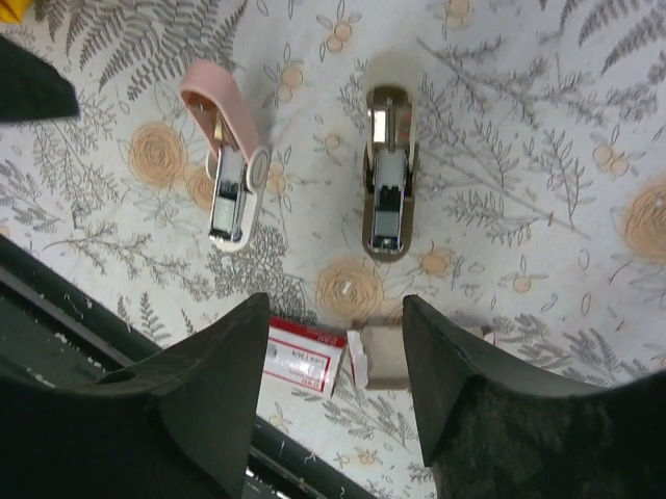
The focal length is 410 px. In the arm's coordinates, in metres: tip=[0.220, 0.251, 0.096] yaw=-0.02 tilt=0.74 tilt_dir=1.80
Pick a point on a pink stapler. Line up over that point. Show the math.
Pink stapler: pixel (230, 156)
Going straight down, the gripper lands at: (371, 261)
Error right in the picture ≈ -0.075 m
Error up in the picture ≈ 0.061 m
Picture right, in the arm's axes = (cos(yaw), sin(yaw)) = (cos(-0.02), sin(-0.02)) = (1.000, -0.020)
Picture up, in the arm's axes = (-sin(yaw), cos(yaw)) = (0.020, 1.000)
Move = error right × picture right + error up × picture up = -0.075 × (1.000, -0.020) + 0.061 × (0.020, 1.000) = (-0.074, 0.062) m
Target = tip + move = (0.220, 0.251) + (-0.074, 0.062) = (0.146, 0.313) m
Length of the move = √((-0.074)² + 0.062²) = 0.097 m
Lined up already (within 0.02 m)? 0.097 ≥ 0.02, so no
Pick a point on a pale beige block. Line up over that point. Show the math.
Pale beige block: pixel (386, 360)
Going straight down, the gripper lands at: (371, 261)
Error right in the picture ≈ 0.010 m
Error up in the picture ≈ -0.061 m
Picture right, in the arm's axes = (cos(yaw), sin(yaw)) = (cos(-0.02), sin(-0.02)) = (1.000, -0.020)
Picture up, in the arm's axes = (-sin(yaw), cos(yaw)) = (0.020, 1.000)
Move = error right × picture right + error up × picture up = 0.010 × (1.000, -0.020) + (-0.061) × (0.020, 1.000) = (0.009, -0.061) m
Target = tip + move = (0.220, 0.251) + (0.009, -0.061) = (0.229, 0.190) m
Length of the move = √(0.009² + (-0.061)²) = 0.062 m
Lined up already (within 0.02 m)? 0.062 ≥ 0.02, so no
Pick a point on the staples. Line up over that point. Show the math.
Staples: pixel (304, 359)
Going straight down, the gripper lands at: (371, 261)
Error right in the picture ≈ -0.035 m
Error up in the picture ≈ -0.056 m
Picture right, in the arm's axes = (cos(yaw), sin(yaw)) = (cos(-0.02), sin(-0.02)) = (1.000, -0.020)
Picture up, in the arm's axes = (-sin(yaw), cos(yaw)) = (0.020, 1.000)
Move = error right × picture right + error up × picture up = -0.035 × (1.000, -0.020) + (-0.056) × (0.020, 1.000) = (-0.036, -0.055) m
Target = tip + move = (0.220, 0.251) + (-0.036, -0.055) = (0.184, 0.196) m
Length of the move = √((-0.036)² + (-0.055)²) = 0.066 m
Lined up already (within 0.02 m)? 0.066 ≥ 0.02, so no
